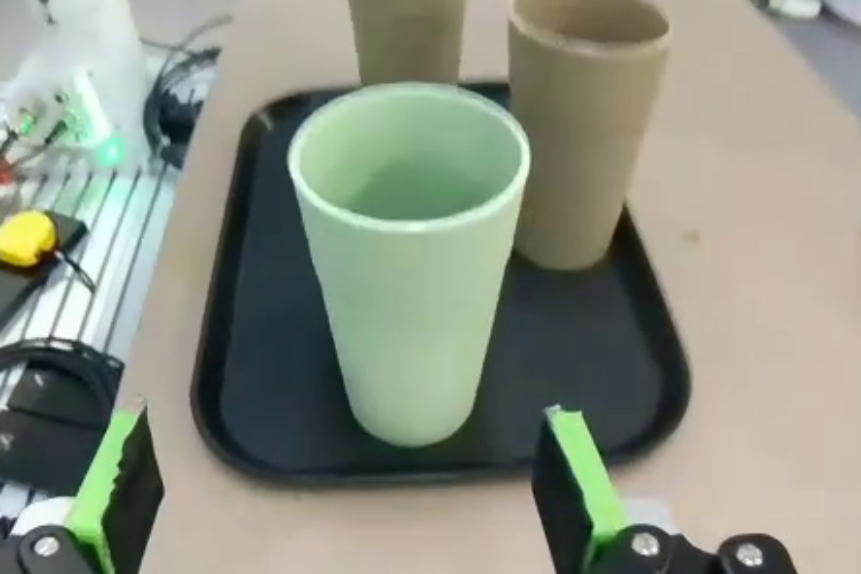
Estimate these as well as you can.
More than 5 cm wide: is that true of the mint green cup at (410, 255)? Return a boolean.
True
what is distance of the mint green cup at (410, 255) to the camera
Measure in cm. Digits only.
22.9
